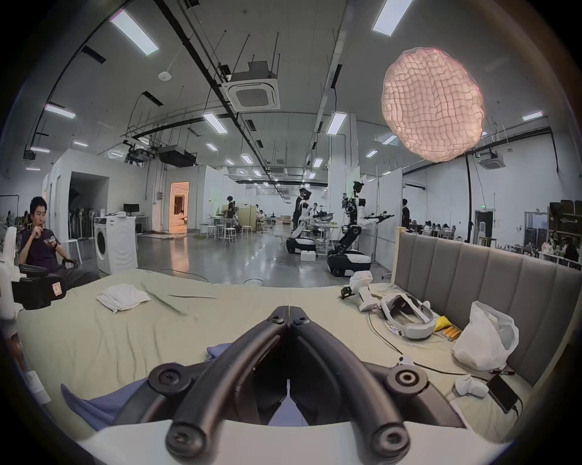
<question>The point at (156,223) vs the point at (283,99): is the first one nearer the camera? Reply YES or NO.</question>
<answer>NO.</answer>
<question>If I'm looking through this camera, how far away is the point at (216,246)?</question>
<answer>Roughly 4.37 meters.</answer>
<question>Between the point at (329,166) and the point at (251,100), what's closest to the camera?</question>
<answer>The point at (251,100).</answer>
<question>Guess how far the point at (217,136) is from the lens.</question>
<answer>Roughly 5.98 meters.</answer>
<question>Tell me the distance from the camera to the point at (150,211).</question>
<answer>Roughly 5.48 meters.</answer>
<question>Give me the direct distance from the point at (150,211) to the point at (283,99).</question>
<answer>Roughly 6.59 meters.</answer>
